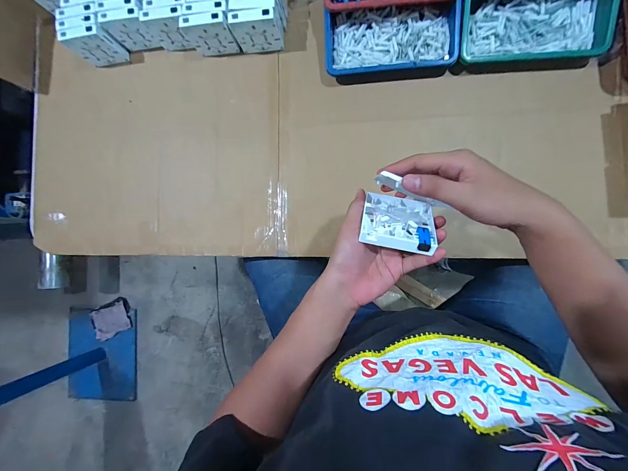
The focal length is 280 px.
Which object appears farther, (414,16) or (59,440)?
(59,440)

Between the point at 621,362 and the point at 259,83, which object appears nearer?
the point at 621,362

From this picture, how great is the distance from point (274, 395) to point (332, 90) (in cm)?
55.1

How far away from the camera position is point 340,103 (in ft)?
1.934

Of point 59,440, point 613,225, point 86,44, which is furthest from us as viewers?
point 59,440

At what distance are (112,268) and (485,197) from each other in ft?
5.676

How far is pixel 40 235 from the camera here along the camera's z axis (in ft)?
2.179

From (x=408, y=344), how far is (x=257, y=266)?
38.0 centimetres

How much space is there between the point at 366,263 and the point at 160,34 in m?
0.622

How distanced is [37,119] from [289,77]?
596 mm

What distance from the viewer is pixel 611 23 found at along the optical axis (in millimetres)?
460

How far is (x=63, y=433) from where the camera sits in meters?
1.393

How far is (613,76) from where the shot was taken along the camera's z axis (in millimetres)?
492

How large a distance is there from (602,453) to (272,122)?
2.000 feet

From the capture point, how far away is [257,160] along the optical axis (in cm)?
59.2

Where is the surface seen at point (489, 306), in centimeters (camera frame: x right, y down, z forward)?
(32.4, 13.1, 52.2)

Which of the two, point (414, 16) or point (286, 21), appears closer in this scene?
point (414, 16)

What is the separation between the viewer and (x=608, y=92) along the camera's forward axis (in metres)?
0.497

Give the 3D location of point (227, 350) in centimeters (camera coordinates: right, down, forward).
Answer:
(-41.0, 54.3, 133.6)

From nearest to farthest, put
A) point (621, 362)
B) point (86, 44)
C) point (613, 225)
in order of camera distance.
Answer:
point (621, 362) < point (613, 225) < point (86, 44)

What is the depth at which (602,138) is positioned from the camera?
495 mm

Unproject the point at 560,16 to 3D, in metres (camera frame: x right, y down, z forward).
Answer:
(0.422, -0.375, 0.486)

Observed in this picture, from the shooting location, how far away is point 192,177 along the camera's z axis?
2.052 ft
